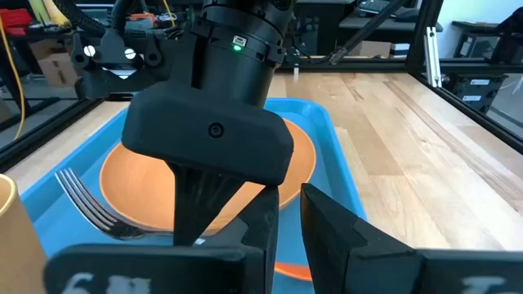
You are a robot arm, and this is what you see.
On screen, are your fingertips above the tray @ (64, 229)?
Yes
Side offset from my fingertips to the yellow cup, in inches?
Left by 6.1 inches
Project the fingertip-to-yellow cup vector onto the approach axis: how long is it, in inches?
1.2 inches
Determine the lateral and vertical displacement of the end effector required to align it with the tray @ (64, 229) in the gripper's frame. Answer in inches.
Left by 8.4 inches, down by 4.4 inches
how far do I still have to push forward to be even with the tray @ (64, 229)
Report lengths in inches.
5.0 inches
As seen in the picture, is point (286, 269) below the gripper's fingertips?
Yes
